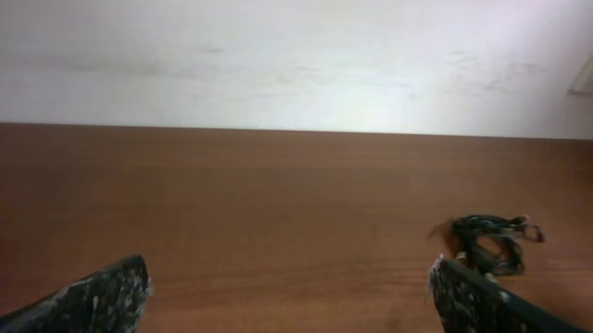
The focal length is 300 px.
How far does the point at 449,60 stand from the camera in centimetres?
65.8

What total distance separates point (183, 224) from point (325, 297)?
0.714 ft

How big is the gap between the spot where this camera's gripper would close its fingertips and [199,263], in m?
0.317

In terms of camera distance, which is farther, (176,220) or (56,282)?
(176,220)

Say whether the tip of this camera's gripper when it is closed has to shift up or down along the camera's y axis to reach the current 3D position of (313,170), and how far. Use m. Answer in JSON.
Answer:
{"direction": "up", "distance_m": 0.027}

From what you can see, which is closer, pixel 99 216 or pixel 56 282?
pixel 56 282

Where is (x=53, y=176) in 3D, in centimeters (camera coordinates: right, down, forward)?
(-38.7, 1.4, 47.2)

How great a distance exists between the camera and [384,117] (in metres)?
0.719

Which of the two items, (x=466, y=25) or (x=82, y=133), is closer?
(x=82, y=133)

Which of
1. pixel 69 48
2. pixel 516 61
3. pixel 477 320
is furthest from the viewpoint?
pixel 516 61

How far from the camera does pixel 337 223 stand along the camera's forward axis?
0.461 meters

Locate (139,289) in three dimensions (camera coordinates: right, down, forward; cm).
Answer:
(-4.7, 3.7, 9.0)

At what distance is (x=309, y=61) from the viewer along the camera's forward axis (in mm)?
618

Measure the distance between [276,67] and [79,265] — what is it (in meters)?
0.467

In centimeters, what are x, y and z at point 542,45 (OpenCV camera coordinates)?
(54.9, -27.2, 66.6)

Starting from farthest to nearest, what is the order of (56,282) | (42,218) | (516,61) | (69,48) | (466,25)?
(516,61), (466,25), (69,48), (42,218), (56,282)

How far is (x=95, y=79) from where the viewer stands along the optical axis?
1.905 ft

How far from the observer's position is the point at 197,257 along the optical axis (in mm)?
381

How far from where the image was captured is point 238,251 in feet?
1.302

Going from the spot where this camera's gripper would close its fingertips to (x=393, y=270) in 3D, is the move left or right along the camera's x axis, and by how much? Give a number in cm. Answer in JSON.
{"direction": "right", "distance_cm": 12.9}

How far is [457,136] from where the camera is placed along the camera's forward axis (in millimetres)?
767

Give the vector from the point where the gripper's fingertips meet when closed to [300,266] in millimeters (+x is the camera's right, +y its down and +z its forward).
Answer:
(6, 95, 293)

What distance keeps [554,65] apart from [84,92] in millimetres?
1034

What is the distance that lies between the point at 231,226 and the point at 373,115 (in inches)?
17.49

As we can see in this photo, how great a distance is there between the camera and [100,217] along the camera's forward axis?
415mm

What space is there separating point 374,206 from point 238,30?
1.339 feet

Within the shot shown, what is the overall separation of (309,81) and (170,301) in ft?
1.585
